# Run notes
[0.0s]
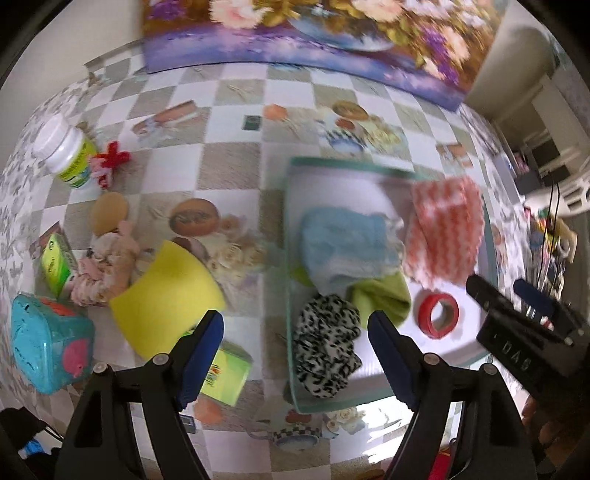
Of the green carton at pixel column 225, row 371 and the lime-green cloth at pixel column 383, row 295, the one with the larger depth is the lime-green cloth.
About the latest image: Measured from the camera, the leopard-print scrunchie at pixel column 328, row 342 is 16.5 cm away.
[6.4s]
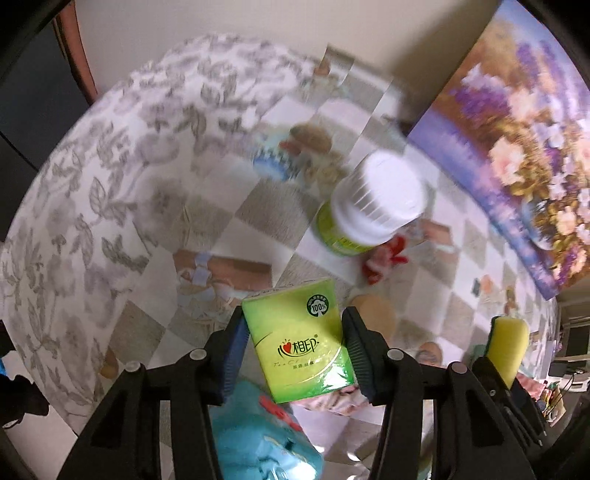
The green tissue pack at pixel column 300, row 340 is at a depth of 10.2 cm.
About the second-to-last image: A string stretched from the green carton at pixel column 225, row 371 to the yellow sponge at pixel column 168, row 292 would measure 7.8 cm.
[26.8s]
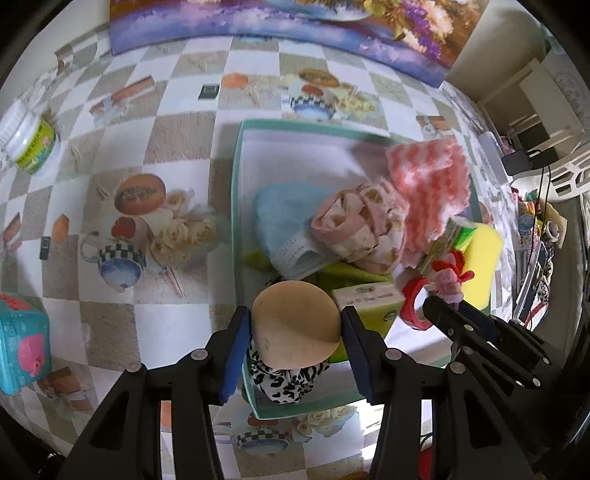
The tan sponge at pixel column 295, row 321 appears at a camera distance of 10.8 cm.
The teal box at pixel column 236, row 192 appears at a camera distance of 15.4 cm.
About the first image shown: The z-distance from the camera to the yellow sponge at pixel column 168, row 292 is 15.8 cm.
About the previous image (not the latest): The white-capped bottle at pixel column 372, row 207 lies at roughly 12.4 cm from the camera.
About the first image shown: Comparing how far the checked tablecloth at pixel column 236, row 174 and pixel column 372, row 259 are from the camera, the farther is the checked tablecloth at pixel column 236, row 174.
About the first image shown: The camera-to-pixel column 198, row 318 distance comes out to 16.4 cm.
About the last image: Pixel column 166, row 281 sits 15.5 cm from the camera.
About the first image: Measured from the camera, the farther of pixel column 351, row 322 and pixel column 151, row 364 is pixel column 351, row 322.
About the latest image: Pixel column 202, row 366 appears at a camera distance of 6.9 cm.
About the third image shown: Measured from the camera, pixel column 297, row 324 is 10.8 cm away.
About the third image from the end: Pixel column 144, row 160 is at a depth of 20.2 cm.
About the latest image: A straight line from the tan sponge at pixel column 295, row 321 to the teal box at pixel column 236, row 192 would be 9.9 cm long.
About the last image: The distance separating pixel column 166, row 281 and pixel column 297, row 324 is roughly 11.2 cm.
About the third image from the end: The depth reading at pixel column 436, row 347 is 21.3 cm.
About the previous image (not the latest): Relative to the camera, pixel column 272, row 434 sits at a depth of 9.6 cm.
